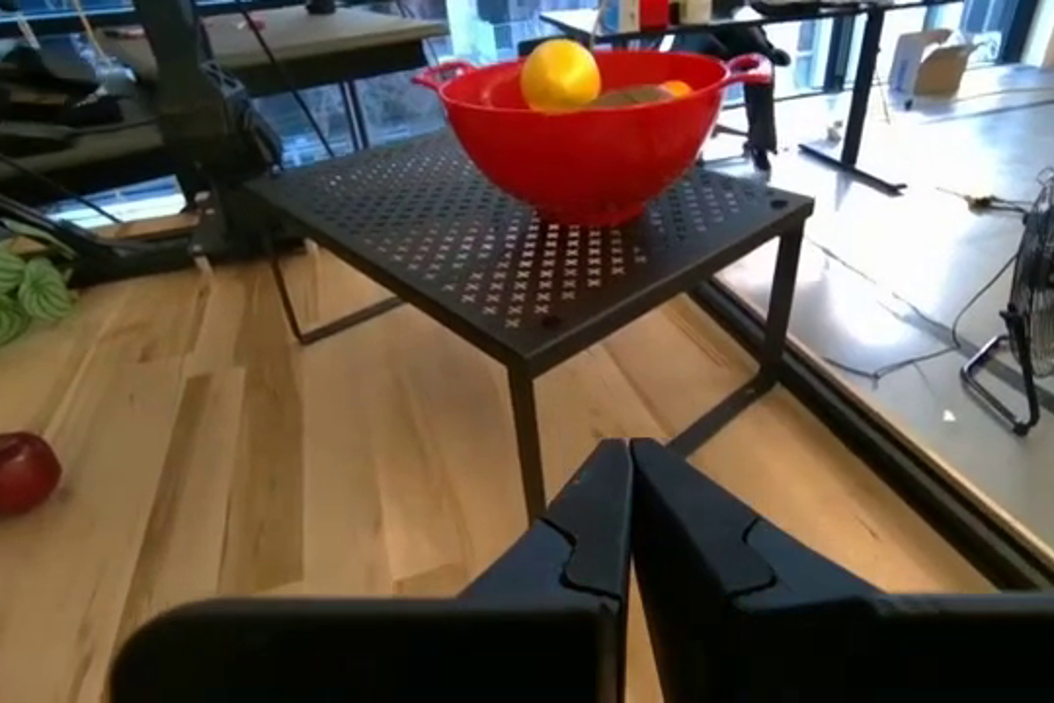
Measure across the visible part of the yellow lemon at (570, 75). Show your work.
Physical size ≈ 4.0 cm
Edges: (522, 75), (598, 75)
Apparent size = 598 − 522 = 76 px
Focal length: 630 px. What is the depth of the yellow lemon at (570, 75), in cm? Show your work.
Distance = focal length × physical size ÷ apparent size = 630 × 4.0 ÷ 76 = 33.2 cm
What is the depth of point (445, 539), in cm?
34.7
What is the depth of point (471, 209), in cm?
37.8
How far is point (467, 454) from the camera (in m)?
0.40
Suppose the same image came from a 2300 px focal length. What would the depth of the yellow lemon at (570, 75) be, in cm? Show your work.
Distance = focal length × physical size ÷ apparent size = 2300 × 4.0 ÷ 76 = 121.1 cm
